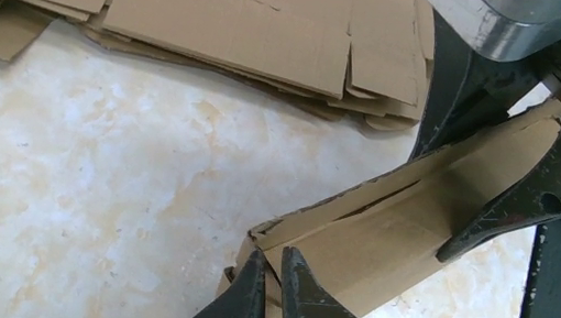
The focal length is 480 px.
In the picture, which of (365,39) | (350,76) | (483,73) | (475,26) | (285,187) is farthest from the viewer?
(365,39)

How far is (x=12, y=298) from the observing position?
259 millimetres

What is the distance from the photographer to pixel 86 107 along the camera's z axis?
1.088 ft

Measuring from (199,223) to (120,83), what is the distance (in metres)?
0.12

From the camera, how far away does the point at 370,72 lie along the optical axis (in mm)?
379

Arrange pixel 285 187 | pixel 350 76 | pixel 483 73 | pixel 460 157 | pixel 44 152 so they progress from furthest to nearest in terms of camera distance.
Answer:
1. pixel 350 76
2. pixel 285 187
3. pixel 44 152
4. pixel 460 157
5. pixel 483 73

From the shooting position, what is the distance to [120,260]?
11.26 inches

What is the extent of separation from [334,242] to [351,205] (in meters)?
0.02

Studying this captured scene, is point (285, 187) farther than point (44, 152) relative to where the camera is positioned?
Yes

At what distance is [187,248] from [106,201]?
60mm

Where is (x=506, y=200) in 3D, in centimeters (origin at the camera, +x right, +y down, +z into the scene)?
(8.0, 1.5, 16.7)

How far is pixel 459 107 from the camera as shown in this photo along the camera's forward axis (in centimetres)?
17.6

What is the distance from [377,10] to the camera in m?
0.43

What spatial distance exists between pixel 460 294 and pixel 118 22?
31.1cm

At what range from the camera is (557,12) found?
0.08 m

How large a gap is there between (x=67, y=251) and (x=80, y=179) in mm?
49

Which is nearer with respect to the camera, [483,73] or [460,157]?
[483,73]

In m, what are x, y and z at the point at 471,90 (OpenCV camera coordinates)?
(0.067, -0.024, 0.170)

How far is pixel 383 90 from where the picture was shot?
37.1 cm

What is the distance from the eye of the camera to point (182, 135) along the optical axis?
34.1cm

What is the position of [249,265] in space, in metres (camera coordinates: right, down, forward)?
(-0.008, 0.028, 0.124)

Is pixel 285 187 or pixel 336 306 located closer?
pixel 336 306

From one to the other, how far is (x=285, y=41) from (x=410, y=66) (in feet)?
0.36
